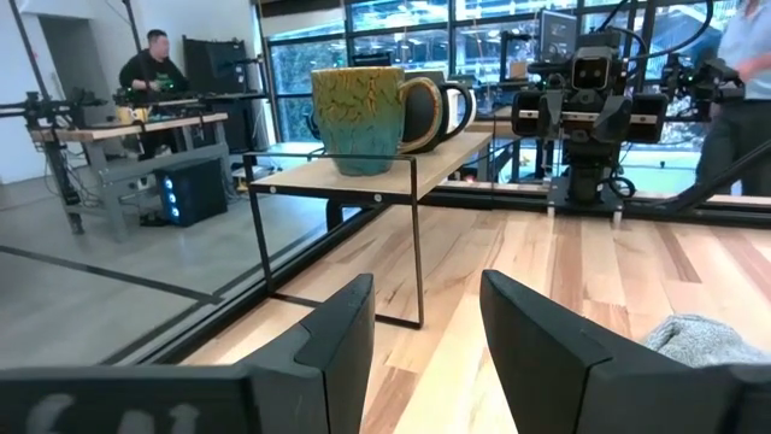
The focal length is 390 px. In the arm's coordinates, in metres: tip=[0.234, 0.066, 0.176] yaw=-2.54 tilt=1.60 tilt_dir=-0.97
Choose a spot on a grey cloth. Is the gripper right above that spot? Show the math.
Grey cloth: at (694, 339)
Going straight down, the gripper lands: below the image
Gap right in the image ≈ 0.238 m
Gap up in the image ≈ 0.179 m
Image right, in the arm's axes = (cos(yaw), sin(yaw)) = (cos(-2.54), sin(-2.54)) = (-0.824, -0.566)
Image up, in the arm's axes = (-sin(yaw), cos(yaw)) = (0.566, -0.824)
Move = gap right × image right + gap up × image up = 0.238 × (-0.824, -0.566) + 0.179 × (0.566, -0.824) = (-0.095, -0.282) m
Target = tip + move = (0.234, 0.066) + (-0.095, -0.282) = (0.139, -0.216) m
Length of the move = √((-0.095)² + (-0.282)²) = 0.298 m
Lined up (within 0.02 m)? 0.298 ≥ 0.02, so no
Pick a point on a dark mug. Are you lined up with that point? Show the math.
Dark mug: at (418, 97)
Going straight down, the gripper lands: below the image
Gap right in the image ≈ 0.020 m
Gap up in the image ≈ 0.327 m
Image right, in the arm's axes = (cos(yaw), sin(yaw)) = (cos(-2.54), sin(-2.54)) = (-0.824, -0.566)
Image up, in the arm's axes = (-sin(yaw), cos(yaw)) = (0.566, -0.824)
Move = gap right × image right + gap up × image up = 0.020 × (-0.824, -0.566) + 0.327 × (0.566, -0.824) = (0.169, -0.281) m
Target = tip + move = (0.234, 0.066) + (0.169, -0.281) = (0.403, -0.215) m
Length of the move = √(0.169² + (-0.281)²) = 0.328 m
Lined up (within 0.02 m)? 0.328 ≥ 0.02, so no
